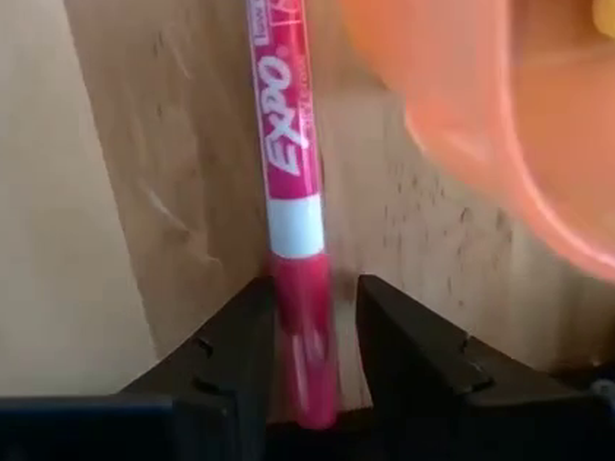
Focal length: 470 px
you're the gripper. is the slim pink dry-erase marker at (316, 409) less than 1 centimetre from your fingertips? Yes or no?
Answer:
No
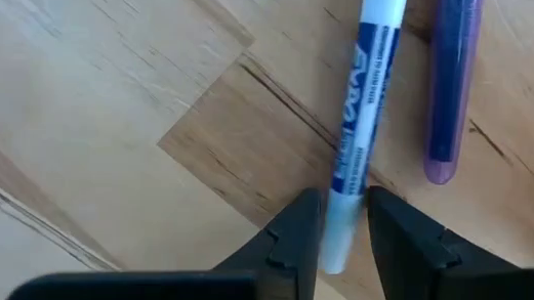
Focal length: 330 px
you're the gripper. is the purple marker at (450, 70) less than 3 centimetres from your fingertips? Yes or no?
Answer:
No
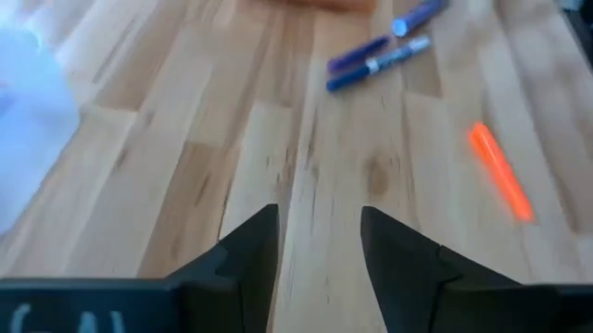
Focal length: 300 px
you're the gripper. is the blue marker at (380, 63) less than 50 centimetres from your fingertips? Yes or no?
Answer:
Yes
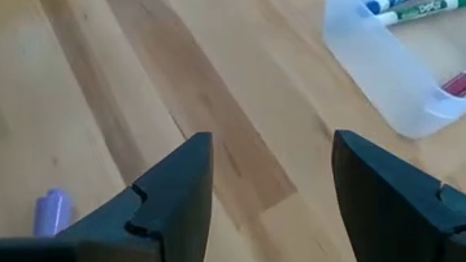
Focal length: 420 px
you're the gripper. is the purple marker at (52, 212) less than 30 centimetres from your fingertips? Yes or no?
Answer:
Yes
